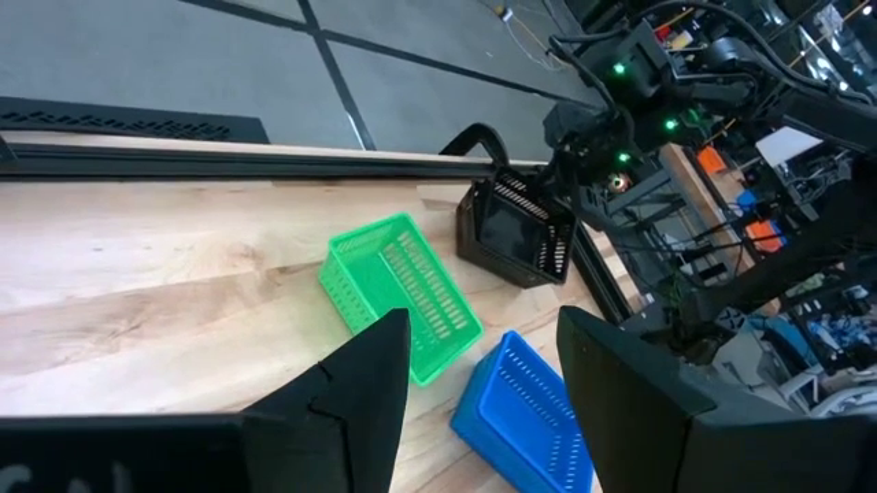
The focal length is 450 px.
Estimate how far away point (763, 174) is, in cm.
271.8
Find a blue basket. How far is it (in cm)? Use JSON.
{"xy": [525, 401], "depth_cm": 51.2}
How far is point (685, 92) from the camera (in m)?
0.431
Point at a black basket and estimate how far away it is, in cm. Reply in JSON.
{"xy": [515, 226], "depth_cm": 66.4}
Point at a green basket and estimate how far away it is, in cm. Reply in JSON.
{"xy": [381, 271], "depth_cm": 48.4}
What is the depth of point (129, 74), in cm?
133.1
